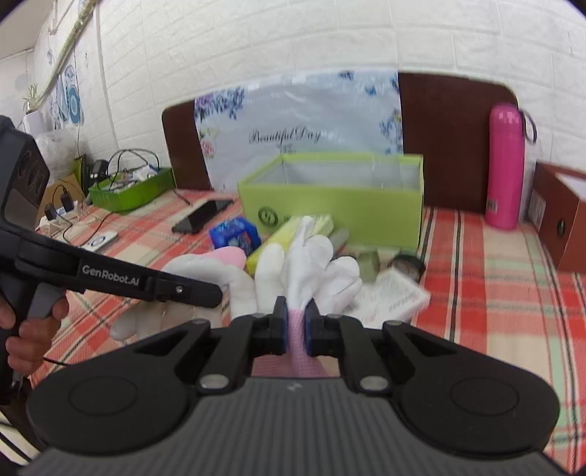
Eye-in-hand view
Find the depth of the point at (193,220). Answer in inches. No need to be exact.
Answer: 21 inches
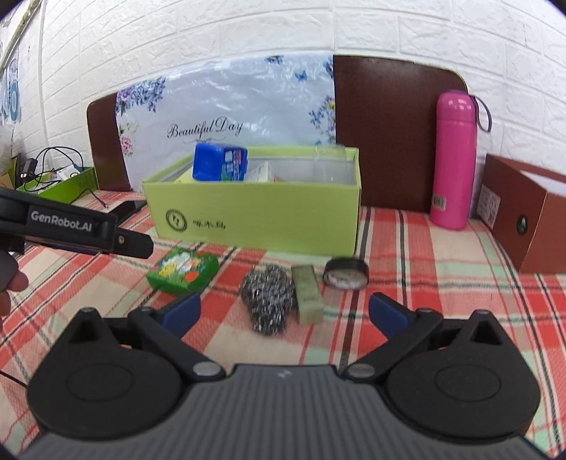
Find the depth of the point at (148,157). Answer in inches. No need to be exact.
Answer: 20 inches
